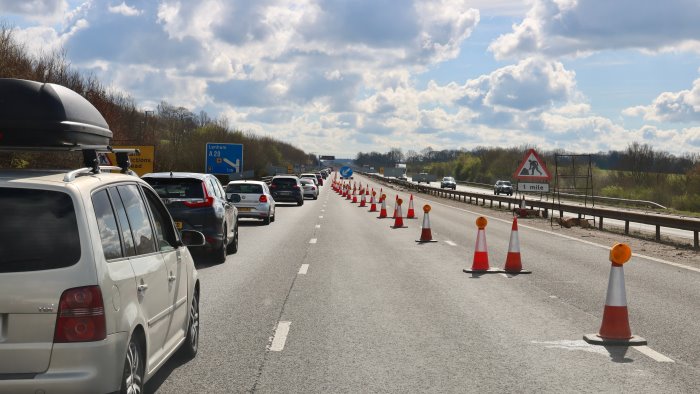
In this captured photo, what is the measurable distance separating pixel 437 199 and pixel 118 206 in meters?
59.2

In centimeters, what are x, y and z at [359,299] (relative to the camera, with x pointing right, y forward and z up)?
(12, 1155, -133)

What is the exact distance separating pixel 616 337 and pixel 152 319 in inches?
192

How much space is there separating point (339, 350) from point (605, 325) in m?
2.72

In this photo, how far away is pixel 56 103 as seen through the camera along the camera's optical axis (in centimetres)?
582

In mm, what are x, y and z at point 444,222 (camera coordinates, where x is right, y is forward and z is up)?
(3462, 32625, -934)

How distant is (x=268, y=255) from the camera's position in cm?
1825

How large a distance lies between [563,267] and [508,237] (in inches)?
327

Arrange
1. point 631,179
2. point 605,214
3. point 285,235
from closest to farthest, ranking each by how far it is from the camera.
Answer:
point 285,235, point 605,214, point 631,179

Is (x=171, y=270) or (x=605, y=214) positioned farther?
(x=605, y=214)

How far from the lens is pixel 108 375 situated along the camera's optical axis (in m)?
4.73

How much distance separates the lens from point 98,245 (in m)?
4.77

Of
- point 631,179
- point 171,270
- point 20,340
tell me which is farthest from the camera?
point 631,179

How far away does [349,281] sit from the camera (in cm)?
1362

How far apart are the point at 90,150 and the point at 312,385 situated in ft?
7.69

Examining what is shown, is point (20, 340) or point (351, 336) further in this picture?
point (351, 336)

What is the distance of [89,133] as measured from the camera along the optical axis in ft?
20.3

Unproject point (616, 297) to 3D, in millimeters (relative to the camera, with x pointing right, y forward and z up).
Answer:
(2642, 8828, -996)

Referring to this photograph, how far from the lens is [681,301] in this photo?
38.9ft

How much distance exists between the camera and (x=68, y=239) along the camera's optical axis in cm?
467

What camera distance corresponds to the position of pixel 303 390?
646 centimetres

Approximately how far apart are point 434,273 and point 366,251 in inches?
182

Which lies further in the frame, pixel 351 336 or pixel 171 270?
pixel 351 336
